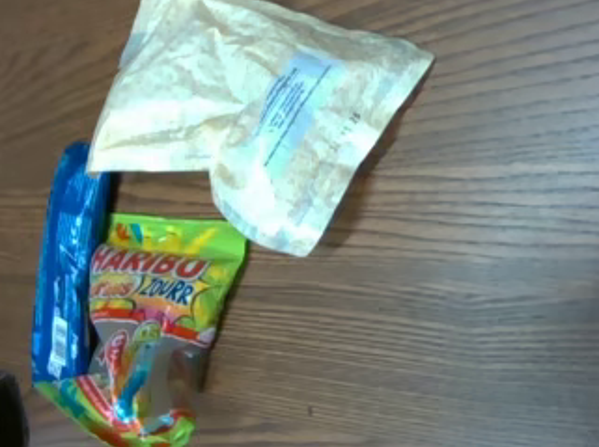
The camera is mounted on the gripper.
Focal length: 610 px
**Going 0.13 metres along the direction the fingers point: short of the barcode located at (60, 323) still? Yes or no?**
Yes.

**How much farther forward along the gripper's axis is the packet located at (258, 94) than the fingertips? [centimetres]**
28.1 centimetres.

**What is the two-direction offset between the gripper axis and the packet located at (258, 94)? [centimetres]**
3.5 centimetres left and 3.1 centimetres down.

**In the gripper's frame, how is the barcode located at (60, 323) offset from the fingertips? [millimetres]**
195 millimetres left, 217 millimetres down and 301 millimetres forward.

